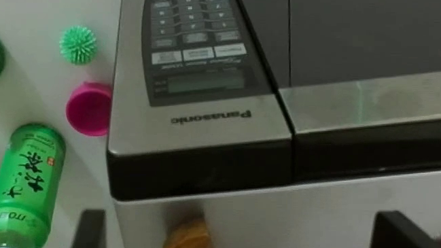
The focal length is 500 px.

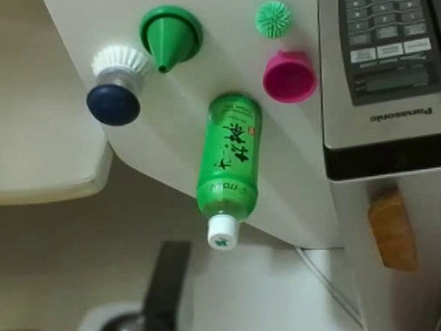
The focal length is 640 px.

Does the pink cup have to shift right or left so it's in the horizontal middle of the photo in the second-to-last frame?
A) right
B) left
A
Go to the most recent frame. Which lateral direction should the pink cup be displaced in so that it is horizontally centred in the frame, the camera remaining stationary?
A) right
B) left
B
